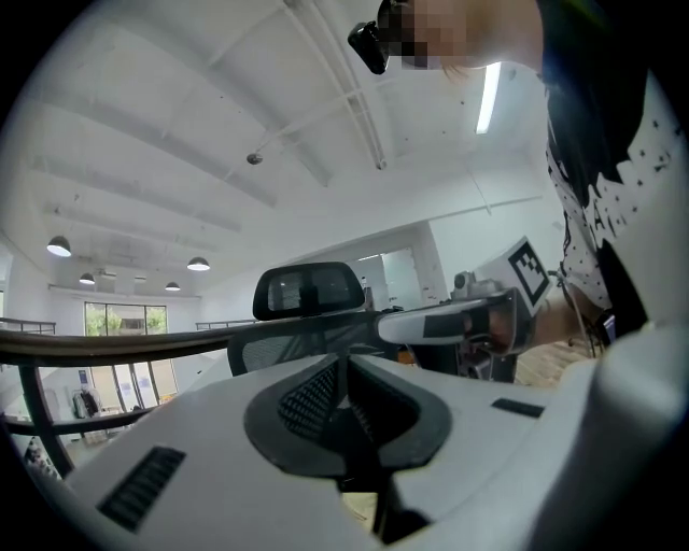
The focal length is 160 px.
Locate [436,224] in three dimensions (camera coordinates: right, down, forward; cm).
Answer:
(153.1, -79.8, 232.8)

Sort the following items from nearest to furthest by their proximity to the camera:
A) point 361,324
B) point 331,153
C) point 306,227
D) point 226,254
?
point 361,324 < point 331,153 < point 306,227 < point 226,254

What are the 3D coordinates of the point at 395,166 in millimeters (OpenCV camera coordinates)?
(1021, -2034, 2638)

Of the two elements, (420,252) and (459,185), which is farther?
(420,252)

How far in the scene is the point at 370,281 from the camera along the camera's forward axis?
4782mm

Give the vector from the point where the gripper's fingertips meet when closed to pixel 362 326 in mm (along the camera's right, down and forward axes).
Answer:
(62, 125, 416)

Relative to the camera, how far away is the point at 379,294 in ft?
15.29

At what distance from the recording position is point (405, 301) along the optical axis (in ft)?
14.26

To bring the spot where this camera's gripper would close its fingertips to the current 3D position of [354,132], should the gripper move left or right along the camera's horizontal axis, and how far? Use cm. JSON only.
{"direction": "right", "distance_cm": 20.7}

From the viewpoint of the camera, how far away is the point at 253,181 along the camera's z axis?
2886mm

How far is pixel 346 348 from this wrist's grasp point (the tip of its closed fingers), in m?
0.43

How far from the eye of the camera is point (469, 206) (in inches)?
82.34

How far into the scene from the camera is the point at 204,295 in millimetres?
5217

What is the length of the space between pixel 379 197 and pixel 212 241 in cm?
501.1

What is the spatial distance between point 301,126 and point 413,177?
2.02 m

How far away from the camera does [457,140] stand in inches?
79.45

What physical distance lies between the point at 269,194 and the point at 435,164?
354.7 cm

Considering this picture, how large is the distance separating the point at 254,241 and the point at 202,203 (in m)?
1.62

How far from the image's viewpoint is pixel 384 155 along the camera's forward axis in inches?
94.81

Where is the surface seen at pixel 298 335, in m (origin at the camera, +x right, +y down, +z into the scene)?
(-0.138, 0.199, 0.494)

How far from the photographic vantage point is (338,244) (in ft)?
9.96

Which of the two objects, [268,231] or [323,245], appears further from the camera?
[268,231]

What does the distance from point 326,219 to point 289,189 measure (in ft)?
4.08

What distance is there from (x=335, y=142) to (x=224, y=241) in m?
4.40

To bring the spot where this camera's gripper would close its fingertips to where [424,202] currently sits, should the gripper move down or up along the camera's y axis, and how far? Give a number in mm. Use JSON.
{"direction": "up", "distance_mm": 1239}

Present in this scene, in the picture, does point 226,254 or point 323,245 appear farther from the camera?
point 226,254

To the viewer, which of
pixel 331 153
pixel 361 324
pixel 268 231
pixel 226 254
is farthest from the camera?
pixel 226 254
